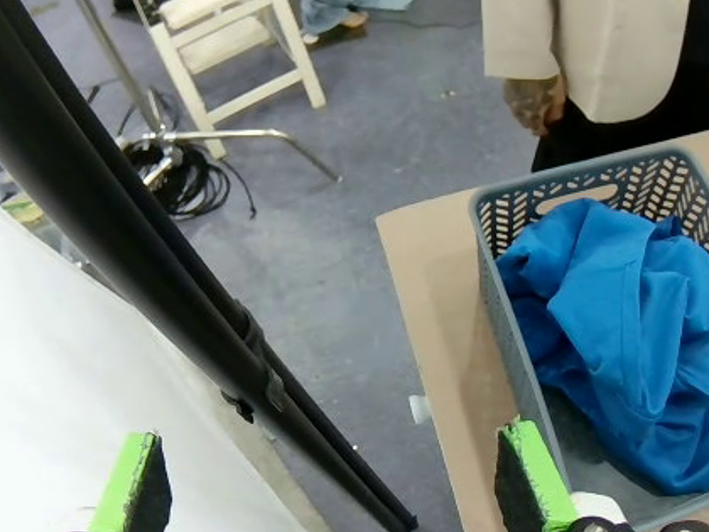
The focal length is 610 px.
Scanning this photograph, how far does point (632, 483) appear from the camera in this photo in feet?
1.572

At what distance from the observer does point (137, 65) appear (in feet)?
7.424

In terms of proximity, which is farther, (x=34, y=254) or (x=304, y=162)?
(x=304, y=162)

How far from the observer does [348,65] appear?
204.7 centimetres

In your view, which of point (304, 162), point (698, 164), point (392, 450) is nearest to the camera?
point (698, 164)

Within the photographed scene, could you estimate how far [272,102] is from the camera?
79.27 inches

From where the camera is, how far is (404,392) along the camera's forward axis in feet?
4.786

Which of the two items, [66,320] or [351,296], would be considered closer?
[66,320]

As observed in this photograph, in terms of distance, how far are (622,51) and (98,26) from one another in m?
1.235

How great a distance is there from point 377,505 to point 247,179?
131.6 cm

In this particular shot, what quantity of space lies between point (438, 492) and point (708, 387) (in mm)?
1009

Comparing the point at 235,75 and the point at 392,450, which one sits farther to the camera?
the point at 235,75

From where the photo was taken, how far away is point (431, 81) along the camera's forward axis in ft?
6.381

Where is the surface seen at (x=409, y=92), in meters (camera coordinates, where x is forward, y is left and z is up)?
(1.938, -0.179, 0.567)

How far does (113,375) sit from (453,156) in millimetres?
1170

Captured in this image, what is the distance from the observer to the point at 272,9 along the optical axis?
193.7cm

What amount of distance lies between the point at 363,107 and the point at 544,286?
60.45 inches

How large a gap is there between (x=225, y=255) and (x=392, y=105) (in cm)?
71.5

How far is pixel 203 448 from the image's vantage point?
115.7 centimetres

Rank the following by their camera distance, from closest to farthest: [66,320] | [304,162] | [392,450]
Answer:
[66,320]
[392,450]
[304,162]

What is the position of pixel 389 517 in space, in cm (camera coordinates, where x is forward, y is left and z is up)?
(85.3, -5.1, -37.1)

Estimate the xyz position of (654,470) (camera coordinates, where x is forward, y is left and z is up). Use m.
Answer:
(0.446, -0.248, -0.168)

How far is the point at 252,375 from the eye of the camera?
1.020 feet
